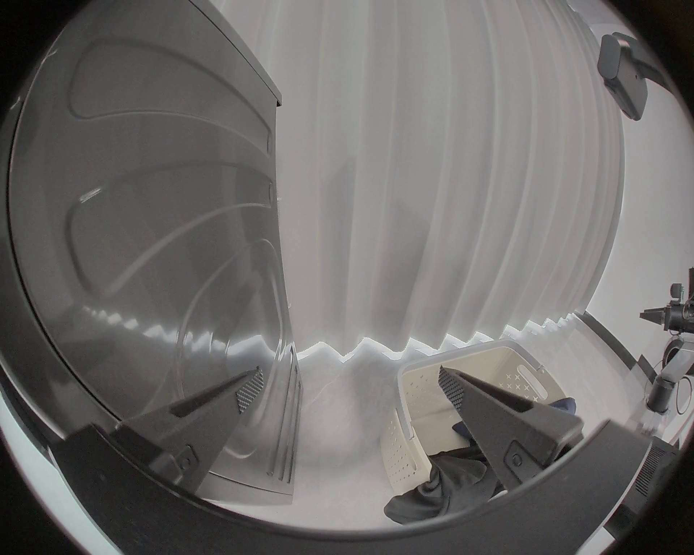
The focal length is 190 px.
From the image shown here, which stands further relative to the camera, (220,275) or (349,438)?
(349,438)

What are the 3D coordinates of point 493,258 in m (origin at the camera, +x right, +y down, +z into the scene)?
(0.576, -0.075, 0.625)

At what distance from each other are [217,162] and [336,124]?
1.354 feet

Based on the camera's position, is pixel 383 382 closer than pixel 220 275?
No

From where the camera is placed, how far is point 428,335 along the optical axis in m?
0.775

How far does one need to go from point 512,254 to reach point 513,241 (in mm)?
118

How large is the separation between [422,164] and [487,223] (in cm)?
36.1

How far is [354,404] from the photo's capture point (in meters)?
0.579

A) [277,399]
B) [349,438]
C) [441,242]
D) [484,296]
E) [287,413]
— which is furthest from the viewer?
[484,296]

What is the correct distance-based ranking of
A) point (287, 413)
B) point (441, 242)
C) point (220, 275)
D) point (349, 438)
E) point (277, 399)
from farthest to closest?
point (441, 242) → point (349, 438) → point (287, 413) → point (277, 399) → point (220, 275)

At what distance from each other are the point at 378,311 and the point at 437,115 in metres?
0.696

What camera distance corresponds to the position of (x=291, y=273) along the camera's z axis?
1.889 feet

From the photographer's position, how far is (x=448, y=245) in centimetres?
60.8

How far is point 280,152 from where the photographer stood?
40.6 centimetres

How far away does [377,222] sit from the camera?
0.574m

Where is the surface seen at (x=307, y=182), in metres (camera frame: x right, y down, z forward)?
(-0.111, -0.269, 0.496)

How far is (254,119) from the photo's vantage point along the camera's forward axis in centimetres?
18.1

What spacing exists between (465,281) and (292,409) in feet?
2.214

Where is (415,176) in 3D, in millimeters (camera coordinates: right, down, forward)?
(199, -294, 488)

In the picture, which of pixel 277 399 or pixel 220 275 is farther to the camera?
pixel 277 399

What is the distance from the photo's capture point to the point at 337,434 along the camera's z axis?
0.483 meters

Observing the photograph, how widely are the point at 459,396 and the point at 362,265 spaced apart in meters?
0.534

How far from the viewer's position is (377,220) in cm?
57.3
